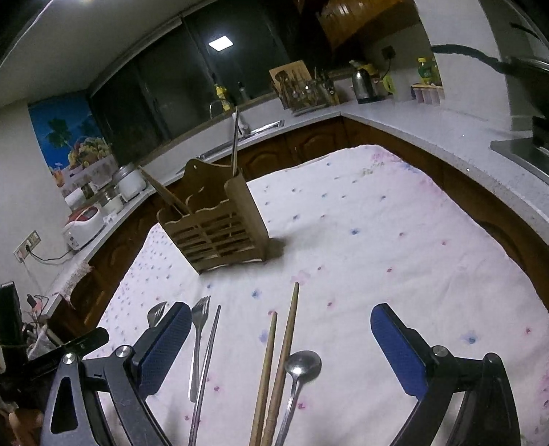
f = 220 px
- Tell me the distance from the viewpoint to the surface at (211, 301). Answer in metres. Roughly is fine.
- It's 0.31 m away.
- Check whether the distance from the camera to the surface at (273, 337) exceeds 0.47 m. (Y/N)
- N
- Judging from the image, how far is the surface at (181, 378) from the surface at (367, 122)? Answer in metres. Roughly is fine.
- They're about 0.91 m apart.
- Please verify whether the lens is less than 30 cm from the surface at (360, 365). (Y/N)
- Y
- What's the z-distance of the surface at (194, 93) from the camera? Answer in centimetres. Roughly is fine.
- Looks like 162 cm.
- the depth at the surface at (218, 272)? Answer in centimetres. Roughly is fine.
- Approximately 37 cm.
